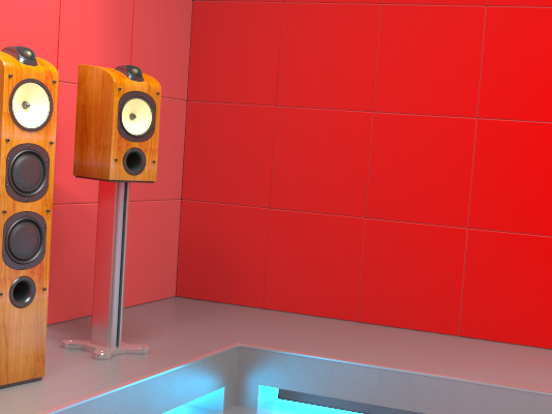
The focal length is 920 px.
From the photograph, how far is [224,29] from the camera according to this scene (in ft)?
15.1

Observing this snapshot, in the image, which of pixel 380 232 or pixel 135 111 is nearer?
pixel 135 111

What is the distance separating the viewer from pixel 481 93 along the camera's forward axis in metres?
4.06

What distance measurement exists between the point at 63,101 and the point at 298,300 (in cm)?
145

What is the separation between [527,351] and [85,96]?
210 centimetres

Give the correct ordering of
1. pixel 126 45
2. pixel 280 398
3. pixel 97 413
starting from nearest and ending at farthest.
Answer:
pixel 97 413, pixel 280 398, pixel 126 45

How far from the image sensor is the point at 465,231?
4112 mm

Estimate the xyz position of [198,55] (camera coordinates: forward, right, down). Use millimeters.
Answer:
(4678, -380, -758)

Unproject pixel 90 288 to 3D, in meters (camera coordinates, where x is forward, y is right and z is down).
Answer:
(4.13, -0.81, 0.36)

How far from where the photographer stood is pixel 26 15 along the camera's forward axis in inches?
143

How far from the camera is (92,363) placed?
3.29 m

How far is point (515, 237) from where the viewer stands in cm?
401

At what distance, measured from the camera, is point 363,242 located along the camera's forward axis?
14.2 ft

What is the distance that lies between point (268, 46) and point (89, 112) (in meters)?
1.35

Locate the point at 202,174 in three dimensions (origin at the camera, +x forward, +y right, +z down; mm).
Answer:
(4694, -368, -163)

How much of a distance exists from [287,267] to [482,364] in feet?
4.06

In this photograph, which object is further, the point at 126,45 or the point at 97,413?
the point at 126,45

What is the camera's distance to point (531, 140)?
13.0 ft

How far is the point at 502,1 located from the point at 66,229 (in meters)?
2.13

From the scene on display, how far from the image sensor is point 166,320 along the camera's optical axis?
4149 millimetres

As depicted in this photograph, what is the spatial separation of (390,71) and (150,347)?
168cm

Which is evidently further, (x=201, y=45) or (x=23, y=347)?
(x=201, y=45)

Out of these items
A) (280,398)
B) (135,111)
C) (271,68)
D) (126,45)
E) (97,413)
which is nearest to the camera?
(97,413)
